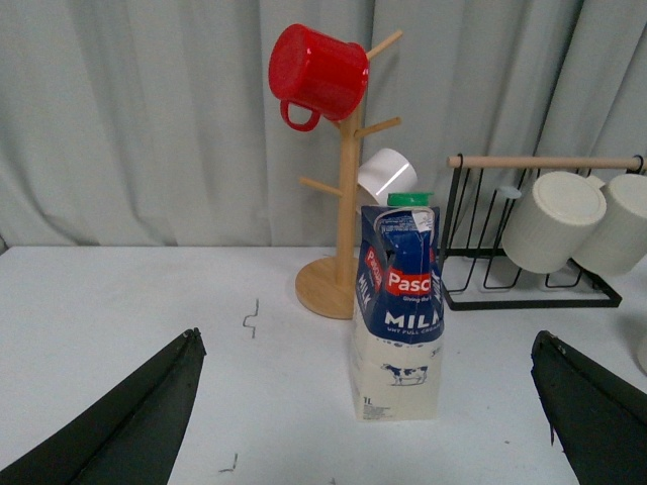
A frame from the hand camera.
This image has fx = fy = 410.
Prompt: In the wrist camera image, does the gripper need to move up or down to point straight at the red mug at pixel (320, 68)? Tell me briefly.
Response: Needs to go up.

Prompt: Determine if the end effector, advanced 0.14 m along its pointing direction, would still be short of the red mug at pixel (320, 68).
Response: Yes

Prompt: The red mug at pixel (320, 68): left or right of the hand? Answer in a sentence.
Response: Pretty sure it's left.

